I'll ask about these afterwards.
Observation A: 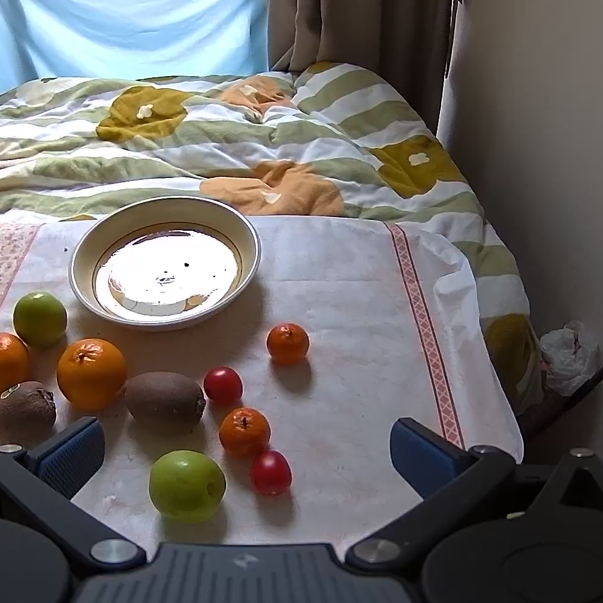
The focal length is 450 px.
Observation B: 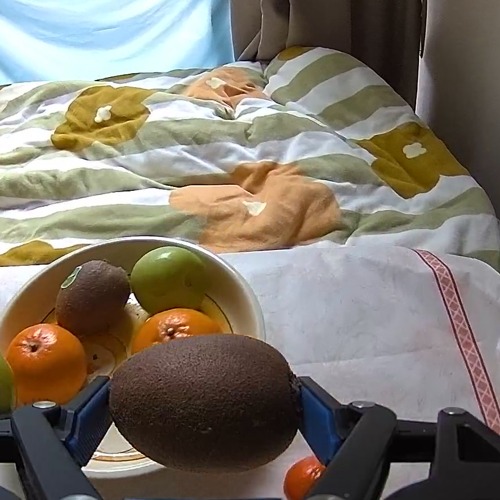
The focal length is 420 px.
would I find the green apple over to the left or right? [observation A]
Left
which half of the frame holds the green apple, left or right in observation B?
Left
